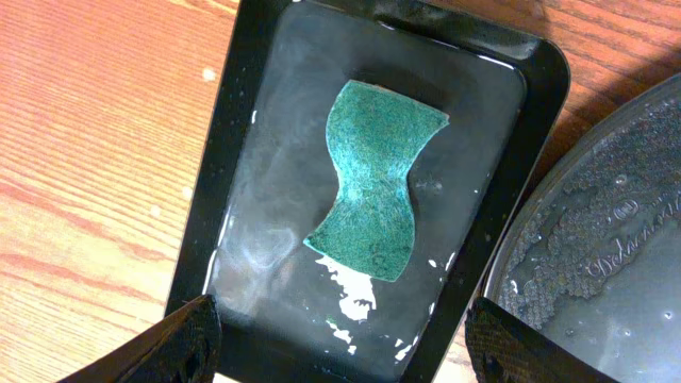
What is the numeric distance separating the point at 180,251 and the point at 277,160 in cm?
9.1

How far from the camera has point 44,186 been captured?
0.289 meters

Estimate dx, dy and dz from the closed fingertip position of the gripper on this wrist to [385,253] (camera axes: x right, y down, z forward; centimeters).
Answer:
(2.8, 0.6, 12.7)

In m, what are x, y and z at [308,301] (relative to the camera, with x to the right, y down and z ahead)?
(-0.027, 0.085, 0.269)

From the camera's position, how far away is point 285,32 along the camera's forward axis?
0.772ft

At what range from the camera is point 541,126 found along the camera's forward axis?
0.198 m

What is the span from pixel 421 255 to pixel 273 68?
169 mm

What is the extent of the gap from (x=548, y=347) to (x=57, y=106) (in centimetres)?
35.3

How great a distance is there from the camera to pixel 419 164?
0.776ft

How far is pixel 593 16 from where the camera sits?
20.7 centimetres

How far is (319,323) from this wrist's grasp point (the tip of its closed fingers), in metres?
0.189

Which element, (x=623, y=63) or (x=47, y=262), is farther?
(x=47, y=262)

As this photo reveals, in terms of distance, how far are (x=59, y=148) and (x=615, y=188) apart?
0.414 metres

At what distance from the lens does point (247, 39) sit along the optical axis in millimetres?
213

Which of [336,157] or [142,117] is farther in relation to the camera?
[142,117]

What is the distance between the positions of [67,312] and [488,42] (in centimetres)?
40.2

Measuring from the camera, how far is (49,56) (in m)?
0.268

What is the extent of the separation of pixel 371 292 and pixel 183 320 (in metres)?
0.198

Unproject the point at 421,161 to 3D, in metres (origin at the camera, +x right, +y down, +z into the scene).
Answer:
(0.054, -0.021, 0.236)

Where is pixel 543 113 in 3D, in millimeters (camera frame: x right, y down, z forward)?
(116, -46, 199)

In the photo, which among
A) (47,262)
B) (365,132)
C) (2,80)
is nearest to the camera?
(365,132)

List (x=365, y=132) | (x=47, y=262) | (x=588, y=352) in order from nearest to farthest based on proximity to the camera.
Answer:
(x=365, y=132), (x=588, y=352), (x=47, y=262)

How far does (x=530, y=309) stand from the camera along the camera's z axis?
0.797 ft

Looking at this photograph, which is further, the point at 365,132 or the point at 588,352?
the point at 588,352

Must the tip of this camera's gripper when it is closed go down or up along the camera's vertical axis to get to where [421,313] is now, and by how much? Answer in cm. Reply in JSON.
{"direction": "down", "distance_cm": 5.6}

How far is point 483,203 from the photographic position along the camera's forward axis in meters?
0.233

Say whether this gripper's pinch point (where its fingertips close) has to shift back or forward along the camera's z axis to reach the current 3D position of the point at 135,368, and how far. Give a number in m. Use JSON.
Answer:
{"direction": "back", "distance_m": 0.036}
